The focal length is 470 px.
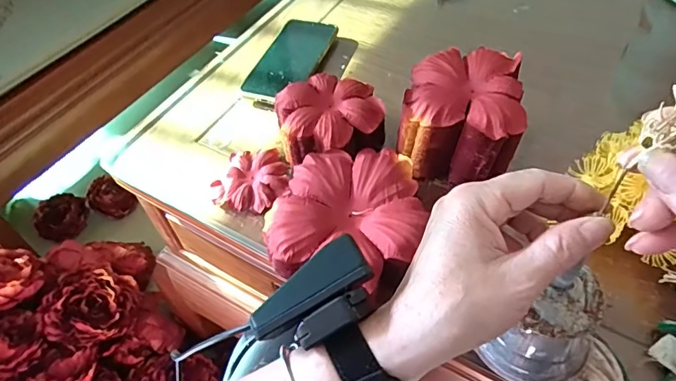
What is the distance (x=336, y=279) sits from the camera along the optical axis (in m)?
0.245

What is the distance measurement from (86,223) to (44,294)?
44.1cm

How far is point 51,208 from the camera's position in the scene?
1.039 m

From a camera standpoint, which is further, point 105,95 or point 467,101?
point 105,95

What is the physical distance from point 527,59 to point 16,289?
0.850 m

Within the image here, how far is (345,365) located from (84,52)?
0.825 m

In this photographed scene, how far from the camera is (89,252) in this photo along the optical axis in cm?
75.3

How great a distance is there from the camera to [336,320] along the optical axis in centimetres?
23.9

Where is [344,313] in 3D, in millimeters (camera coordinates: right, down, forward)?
(3, 62, 238)

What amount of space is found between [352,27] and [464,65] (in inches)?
9.65

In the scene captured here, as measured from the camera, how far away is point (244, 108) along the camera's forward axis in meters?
0.557

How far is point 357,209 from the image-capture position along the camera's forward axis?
39.4 centimetres

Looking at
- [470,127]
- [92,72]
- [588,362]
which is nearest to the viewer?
[588,362]

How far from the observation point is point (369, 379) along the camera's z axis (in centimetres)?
23.5

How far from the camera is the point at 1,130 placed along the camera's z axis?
0.769m

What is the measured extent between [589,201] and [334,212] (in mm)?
189

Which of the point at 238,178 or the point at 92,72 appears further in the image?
the point at 92,72

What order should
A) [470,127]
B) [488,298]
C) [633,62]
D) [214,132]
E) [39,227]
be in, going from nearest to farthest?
[488,298]
[470,127]
[214,132]
[633,62]
[39,227]

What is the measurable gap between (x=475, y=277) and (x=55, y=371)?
66.0 cm

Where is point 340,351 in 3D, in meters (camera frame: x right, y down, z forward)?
(0.001, 0.083, 0.243)

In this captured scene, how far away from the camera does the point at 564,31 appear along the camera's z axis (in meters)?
0.763

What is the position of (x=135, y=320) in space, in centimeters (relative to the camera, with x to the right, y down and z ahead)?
(-32.3, 20.7, 74.6)
